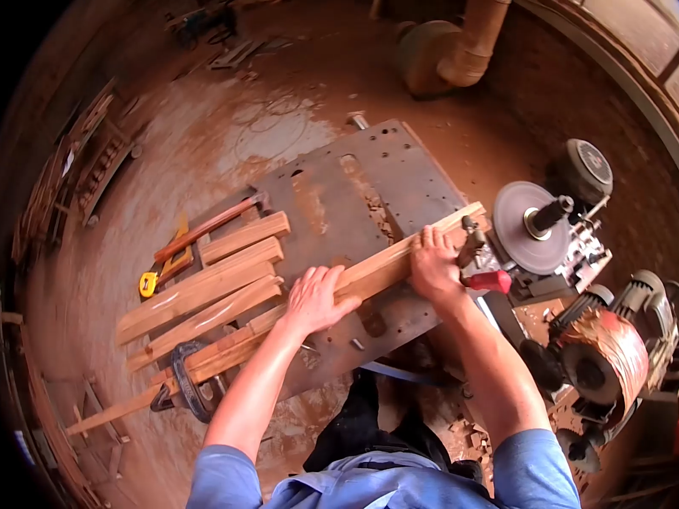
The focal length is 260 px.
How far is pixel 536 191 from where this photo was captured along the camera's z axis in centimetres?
49.9

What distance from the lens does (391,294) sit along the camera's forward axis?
20.28 inches

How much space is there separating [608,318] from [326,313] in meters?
0.53

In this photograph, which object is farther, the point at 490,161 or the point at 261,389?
the point at 490,161

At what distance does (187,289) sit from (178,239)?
0.14 metres

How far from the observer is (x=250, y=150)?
5.318 ft

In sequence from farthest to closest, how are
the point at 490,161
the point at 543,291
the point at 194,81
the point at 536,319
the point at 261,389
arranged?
the point at 194,81 → the point at 490,161 → the point at 536,319 → the point at 543,291 → the point at 261,389

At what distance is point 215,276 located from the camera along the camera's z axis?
54.0 cm

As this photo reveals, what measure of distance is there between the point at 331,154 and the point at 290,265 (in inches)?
11.67

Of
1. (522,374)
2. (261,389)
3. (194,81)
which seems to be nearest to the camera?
(522,374)

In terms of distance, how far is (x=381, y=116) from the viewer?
161.9 centimetres

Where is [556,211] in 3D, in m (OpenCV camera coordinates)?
(0.440, -0.094, 0.394)

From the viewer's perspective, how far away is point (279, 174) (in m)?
0.62

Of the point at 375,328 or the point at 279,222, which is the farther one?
the point at 279,222

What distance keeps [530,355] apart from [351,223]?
0.58 metres

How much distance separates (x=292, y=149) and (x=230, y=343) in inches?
54.83

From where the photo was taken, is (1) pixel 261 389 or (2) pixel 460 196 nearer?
(1) pixel 261 389

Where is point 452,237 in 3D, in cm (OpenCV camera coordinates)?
(22.3, -3.5, 48.3)

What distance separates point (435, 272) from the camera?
15.91 inches

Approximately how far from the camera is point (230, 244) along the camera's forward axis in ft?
1.87

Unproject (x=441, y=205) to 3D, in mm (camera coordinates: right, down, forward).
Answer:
(229, -113, 558)

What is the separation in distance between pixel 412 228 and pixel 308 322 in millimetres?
293

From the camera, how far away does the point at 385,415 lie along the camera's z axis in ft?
3.54
